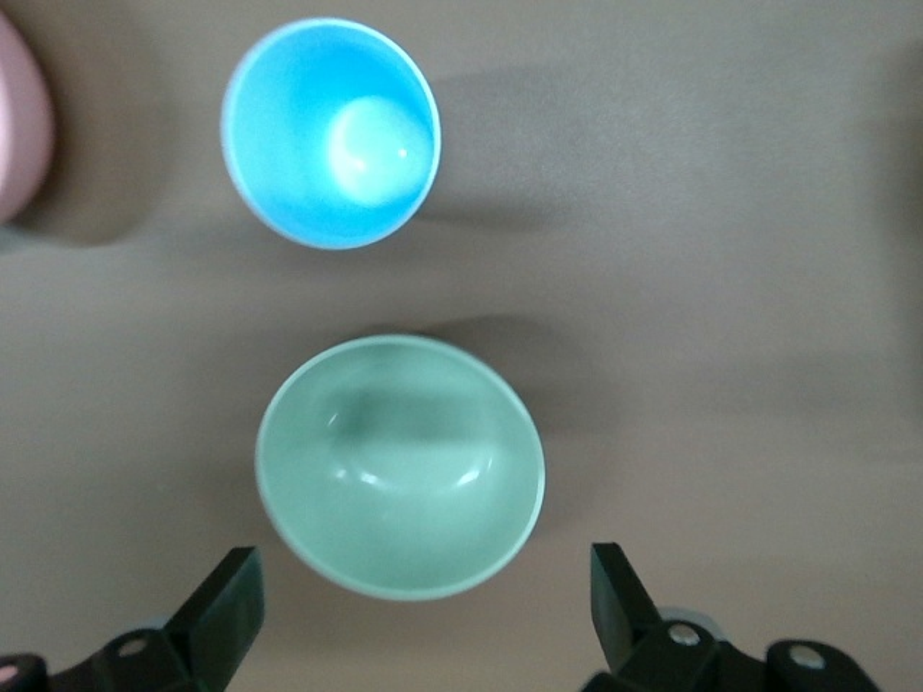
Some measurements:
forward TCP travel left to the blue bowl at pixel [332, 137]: 13 centimetres
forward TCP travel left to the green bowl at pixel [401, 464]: 15 centimetres
